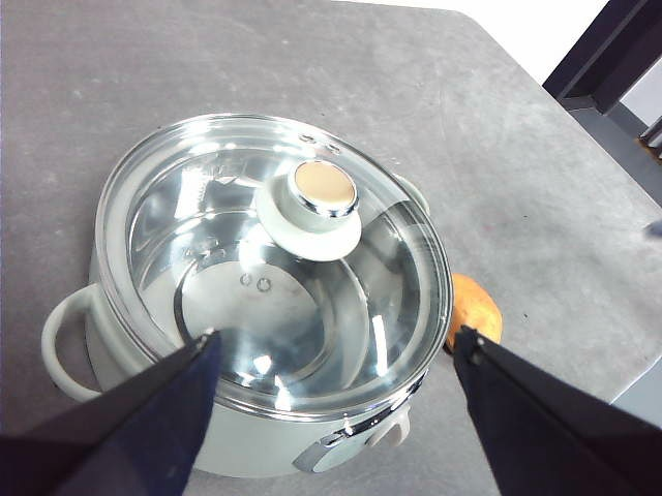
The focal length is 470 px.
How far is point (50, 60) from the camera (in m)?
0.522
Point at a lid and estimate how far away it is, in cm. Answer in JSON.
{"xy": [274, 264], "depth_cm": 43.2}
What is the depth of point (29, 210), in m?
0.408
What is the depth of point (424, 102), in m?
0.789
